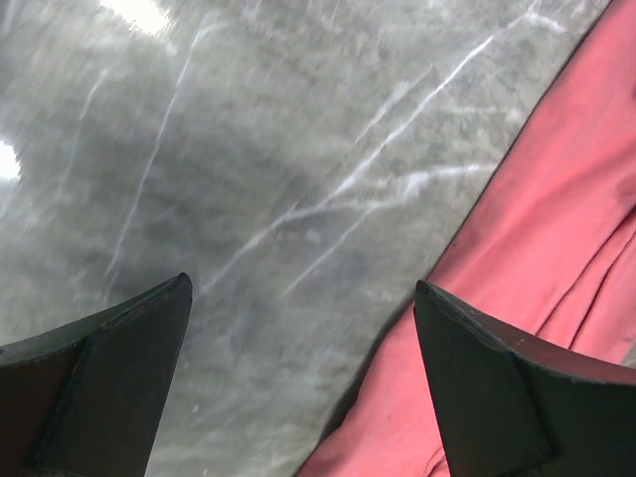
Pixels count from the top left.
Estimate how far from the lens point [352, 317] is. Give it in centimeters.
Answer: Approx. 20.2 centimeters.
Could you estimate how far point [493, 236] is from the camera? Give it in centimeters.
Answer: Approx. 22.1 centimeters.
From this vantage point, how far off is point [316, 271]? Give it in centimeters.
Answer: Approx. 18.3 centimeters.
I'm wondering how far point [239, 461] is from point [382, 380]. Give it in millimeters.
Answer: Approx. 88 millimeters.
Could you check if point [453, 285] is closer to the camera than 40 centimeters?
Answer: Yes.
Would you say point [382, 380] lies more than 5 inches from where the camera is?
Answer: Yes.
